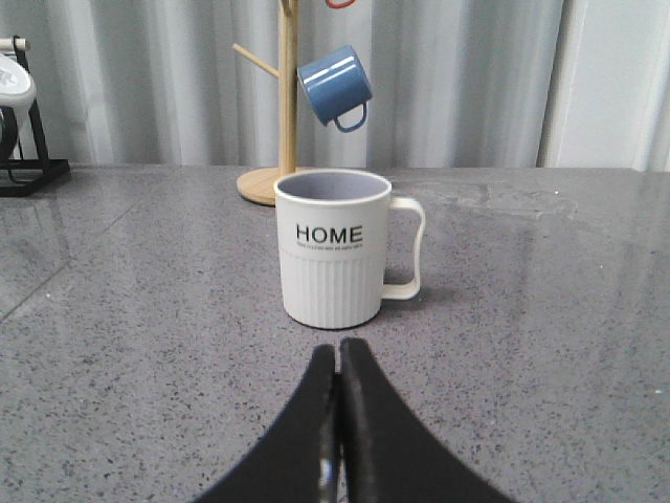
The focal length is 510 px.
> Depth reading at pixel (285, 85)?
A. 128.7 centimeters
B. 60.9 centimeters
B. 60.9 centimeters
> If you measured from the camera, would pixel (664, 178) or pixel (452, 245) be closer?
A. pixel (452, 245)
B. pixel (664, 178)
A. pixel (452, 245)
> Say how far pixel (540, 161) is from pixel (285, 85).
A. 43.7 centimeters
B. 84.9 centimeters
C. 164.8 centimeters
A. 43.7 centimeters
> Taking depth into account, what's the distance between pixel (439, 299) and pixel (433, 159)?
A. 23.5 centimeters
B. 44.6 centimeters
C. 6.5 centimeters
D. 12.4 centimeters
B. 44.6 centimeters
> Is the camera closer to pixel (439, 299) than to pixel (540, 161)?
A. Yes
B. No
A. Yes
